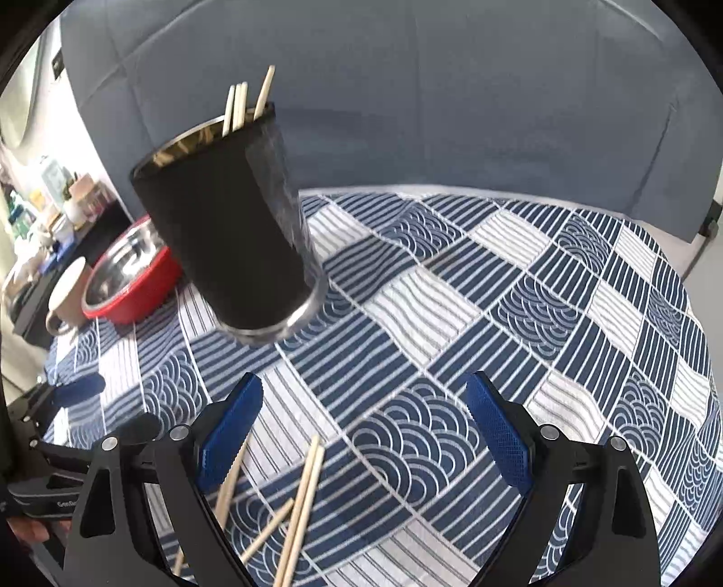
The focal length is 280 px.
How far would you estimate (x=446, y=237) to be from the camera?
11.05 inches

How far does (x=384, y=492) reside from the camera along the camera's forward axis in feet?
0.472

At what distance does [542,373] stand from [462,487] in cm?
10.7

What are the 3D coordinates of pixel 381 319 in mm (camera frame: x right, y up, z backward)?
(17, -15, -224)

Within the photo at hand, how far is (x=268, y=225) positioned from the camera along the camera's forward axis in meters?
0.159

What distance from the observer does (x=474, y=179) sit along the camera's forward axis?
0.308 meters

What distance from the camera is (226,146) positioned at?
0.113 metres

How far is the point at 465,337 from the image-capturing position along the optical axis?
20.6 cm

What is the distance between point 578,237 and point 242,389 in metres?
0.364

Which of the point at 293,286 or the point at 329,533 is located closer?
the point at 329,533

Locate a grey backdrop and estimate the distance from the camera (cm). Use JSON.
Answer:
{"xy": [452, 90], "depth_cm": 22.2}

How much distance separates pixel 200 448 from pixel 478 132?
355 millimetres

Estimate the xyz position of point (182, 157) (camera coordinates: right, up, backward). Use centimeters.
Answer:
(-8.9, 7.2, -10.4)

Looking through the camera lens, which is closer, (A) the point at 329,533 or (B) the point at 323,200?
(A) the point at 329,533

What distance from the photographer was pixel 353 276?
25.9cm

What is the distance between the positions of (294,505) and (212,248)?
0.562 feet

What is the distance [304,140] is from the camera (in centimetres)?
29.7

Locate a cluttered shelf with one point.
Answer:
(45, 212)

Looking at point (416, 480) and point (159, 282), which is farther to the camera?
point (159, 282)
